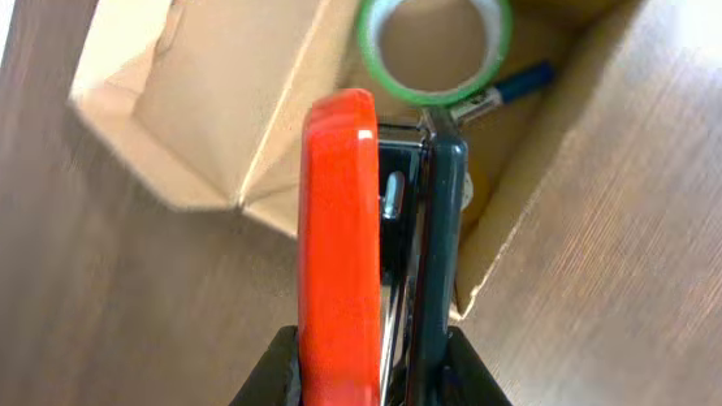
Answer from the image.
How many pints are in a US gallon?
There are 8 pints in a US gallon.
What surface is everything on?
It looks like a brown wooden surface.
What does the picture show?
A gripper holds a red and black stapler over an open cardboard box containing a roll of green tape and a marker.
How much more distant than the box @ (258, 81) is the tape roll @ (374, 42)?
4.2 cm.
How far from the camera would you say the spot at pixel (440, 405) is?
8.1 cm.
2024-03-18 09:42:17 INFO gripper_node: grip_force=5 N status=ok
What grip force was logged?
5 N
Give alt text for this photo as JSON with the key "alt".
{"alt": "A red and black stapler held by a gripper above an open cardboard box with green tape inside"}
